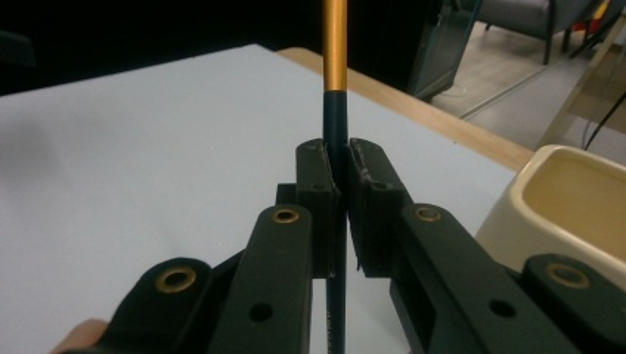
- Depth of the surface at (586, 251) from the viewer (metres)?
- 0.125 metres
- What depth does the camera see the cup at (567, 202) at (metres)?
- 0.191 metres
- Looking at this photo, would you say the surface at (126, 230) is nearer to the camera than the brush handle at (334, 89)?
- no
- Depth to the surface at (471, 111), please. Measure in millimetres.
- 1951 millimetres
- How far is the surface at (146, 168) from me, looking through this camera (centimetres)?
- 31.4 centimetres
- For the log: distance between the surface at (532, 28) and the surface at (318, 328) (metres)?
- 3.399 metres
